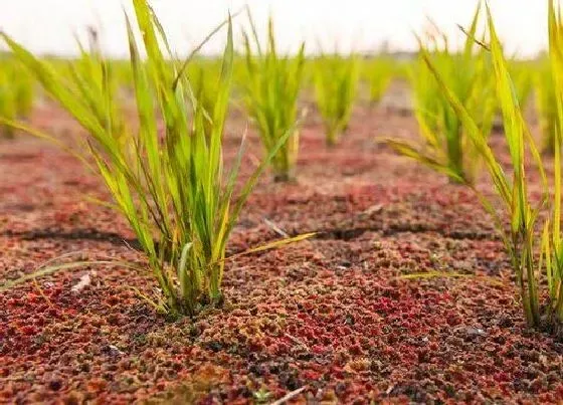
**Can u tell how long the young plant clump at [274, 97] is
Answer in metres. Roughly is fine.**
The longest measurement of the young plant clump at [274, 97] is around 0.3 m.

